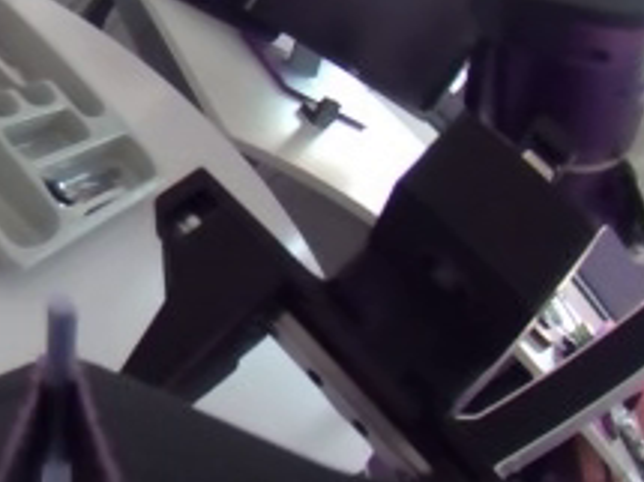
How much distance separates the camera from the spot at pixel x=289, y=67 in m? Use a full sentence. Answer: The z-distance from the camera to the spot at pixel x=289, y=67 is 1.55 m.
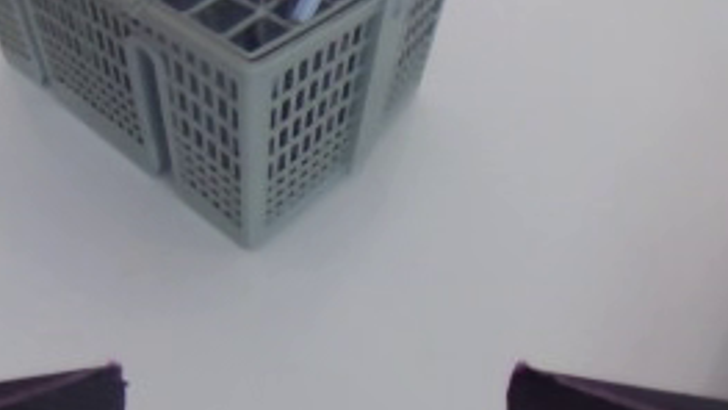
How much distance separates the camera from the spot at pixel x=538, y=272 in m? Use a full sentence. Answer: The z-distance from the camera to the spot at pixel x=538, y=272 is 0.30 m.
